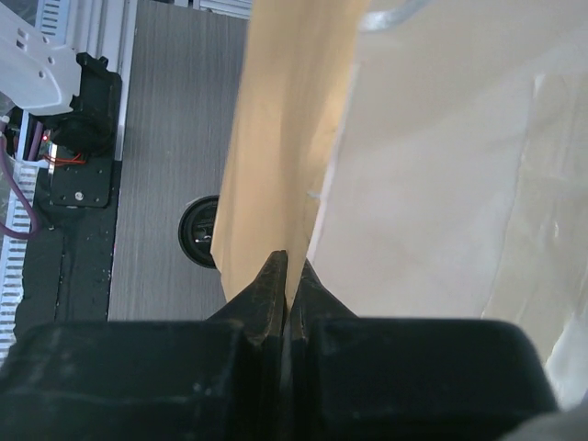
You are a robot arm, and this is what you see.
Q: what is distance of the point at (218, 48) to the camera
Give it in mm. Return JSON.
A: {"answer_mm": 579}
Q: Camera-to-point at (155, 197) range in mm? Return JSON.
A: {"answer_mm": 514}
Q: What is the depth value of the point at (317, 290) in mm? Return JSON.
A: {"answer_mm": 100}
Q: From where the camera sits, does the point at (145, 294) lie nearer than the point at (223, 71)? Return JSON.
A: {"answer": true}
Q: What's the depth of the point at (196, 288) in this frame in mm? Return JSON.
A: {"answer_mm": 508}
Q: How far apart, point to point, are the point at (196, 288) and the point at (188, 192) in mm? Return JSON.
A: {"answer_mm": 139}
